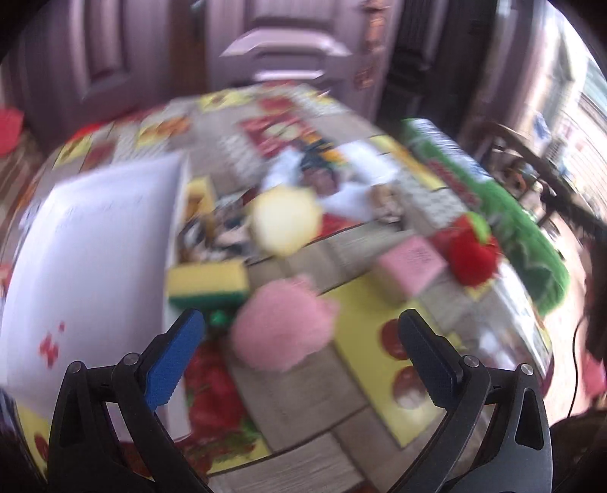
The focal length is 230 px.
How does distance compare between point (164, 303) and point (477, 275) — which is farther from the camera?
point (477, 275)

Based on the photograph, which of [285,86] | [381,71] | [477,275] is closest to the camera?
[477,275]

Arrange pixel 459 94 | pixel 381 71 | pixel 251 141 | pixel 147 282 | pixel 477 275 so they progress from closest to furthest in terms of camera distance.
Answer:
pixel 147 282
pixel 477 275
pixel 251 141
pixel 381 71
pixel 459 94

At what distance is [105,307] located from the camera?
0.164 m

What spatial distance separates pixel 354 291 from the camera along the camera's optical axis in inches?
8.42

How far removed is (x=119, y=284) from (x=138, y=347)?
0.239 ft

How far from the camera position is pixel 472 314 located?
207 mm

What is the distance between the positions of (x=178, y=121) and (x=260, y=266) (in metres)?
0.409

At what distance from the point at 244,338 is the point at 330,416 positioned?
0.298 feet

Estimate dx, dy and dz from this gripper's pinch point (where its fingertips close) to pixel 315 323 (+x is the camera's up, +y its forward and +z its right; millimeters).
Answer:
(-15, 17, 10)

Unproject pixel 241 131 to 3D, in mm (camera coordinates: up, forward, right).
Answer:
(213, 381, -107)

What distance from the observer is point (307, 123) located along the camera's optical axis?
40.9 centimetres

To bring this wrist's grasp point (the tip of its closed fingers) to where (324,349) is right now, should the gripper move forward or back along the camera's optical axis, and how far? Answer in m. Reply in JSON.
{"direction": "forward", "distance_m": 0.048}

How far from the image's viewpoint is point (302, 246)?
240 millimetres

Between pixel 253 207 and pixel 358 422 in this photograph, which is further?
pixel 253 207

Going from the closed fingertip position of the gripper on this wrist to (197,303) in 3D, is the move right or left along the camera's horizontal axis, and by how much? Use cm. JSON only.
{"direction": "left", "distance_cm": 7.5}

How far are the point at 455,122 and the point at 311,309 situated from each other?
1828 mm

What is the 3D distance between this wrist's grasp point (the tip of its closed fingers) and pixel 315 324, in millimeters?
25

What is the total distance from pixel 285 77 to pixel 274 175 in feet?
2.492

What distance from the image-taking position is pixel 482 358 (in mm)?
174

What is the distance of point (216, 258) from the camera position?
18.4cm

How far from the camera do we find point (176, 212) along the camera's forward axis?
200 mm

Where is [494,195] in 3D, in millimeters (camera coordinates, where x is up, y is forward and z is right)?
(124, 397, 456)

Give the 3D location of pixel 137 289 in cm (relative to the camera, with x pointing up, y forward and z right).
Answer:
(-4.0, 18.2, -15.5)

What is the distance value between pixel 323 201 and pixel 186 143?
280mm

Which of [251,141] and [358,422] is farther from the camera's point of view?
[251,141]

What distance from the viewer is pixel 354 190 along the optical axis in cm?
27.0
